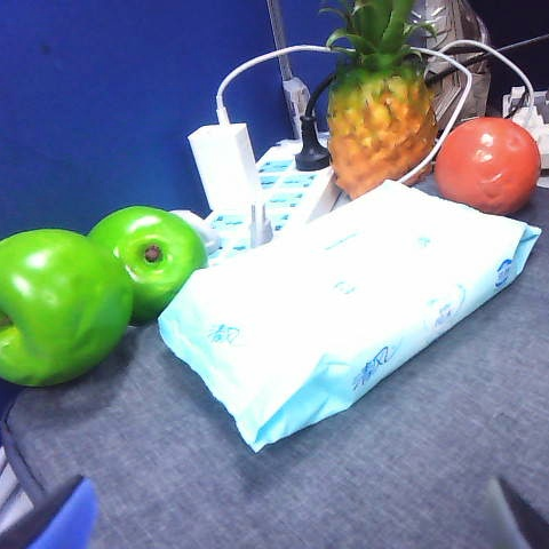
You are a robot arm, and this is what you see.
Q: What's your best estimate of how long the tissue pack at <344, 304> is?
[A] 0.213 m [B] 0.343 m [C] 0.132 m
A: A
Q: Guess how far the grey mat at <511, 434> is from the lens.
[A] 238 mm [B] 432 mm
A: A
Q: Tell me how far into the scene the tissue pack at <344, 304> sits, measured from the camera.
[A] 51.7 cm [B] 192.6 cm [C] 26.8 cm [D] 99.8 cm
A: C
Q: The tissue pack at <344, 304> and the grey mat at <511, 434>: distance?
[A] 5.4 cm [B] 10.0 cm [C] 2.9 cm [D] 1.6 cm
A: B
